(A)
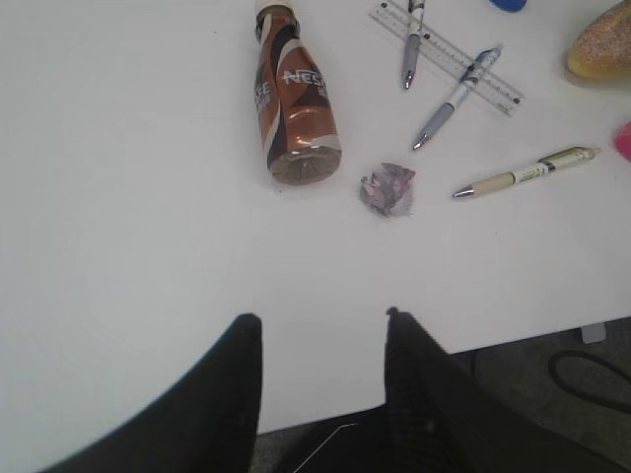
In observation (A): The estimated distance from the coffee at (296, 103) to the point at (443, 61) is 17.7 centimeters.
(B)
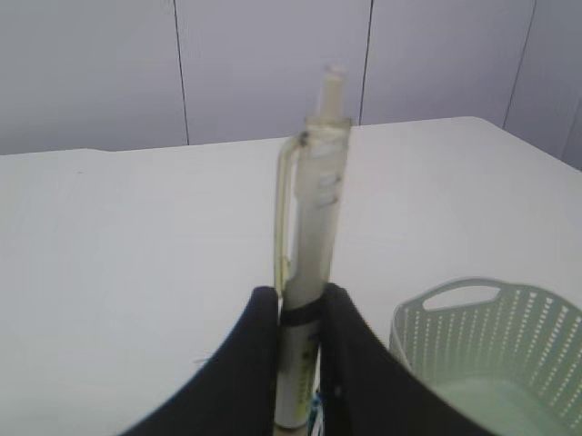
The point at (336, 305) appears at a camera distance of 10.6 centimeters.
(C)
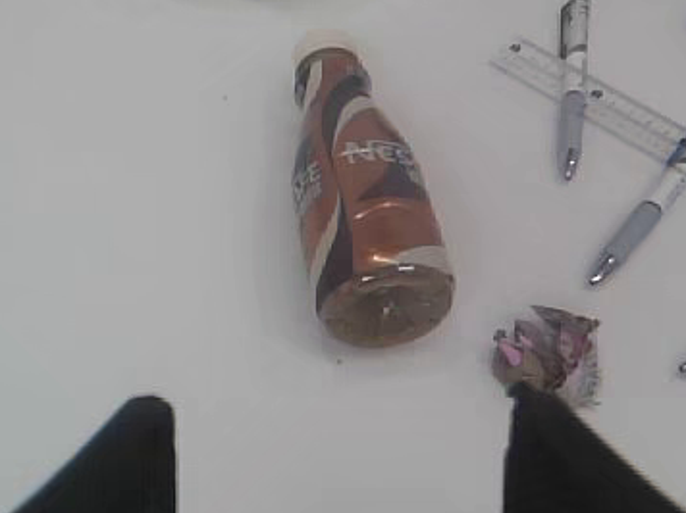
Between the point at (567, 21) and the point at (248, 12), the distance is 17.9 centimeters.
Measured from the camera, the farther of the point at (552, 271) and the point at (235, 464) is the point at (552, 271).
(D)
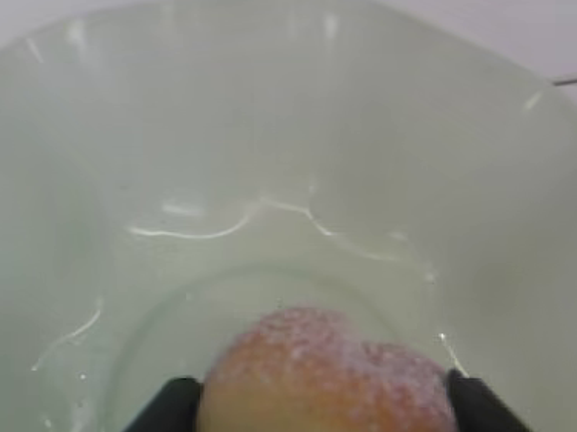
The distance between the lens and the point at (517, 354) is 21.5 centimeters.
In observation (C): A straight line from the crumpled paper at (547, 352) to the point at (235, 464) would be 13.1 centimeters long.
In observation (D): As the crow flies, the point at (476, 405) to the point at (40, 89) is 13.4 centimeters.
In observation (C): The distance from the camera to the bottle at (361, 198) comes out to 37.7 centimeters.
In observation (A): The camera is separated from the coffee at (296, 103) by 35.0 centimeters.
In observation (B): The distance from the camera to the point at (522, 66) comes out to 100.3 centimeters.
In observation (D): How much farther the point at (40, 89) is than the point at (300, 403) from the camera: 9.3 centimeters.
